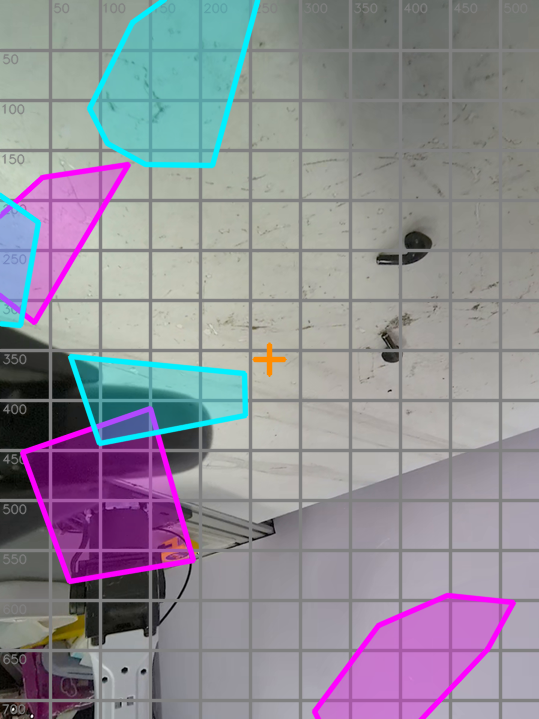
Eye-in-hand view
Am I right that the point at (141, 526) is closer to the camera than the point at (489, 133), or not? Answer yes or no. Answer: no
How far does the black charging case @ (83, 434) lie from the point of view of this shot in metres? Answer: 0.079
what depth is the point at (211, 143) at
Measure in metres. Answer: 0.216
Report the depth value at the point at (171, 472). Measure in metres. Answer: 0.093
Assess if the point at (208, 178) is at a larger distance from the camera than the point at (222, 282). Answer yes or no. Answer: no
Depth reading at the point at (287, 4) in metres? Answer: 0.183
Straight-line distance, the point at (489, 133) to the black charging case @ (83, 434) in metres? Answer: 0.244
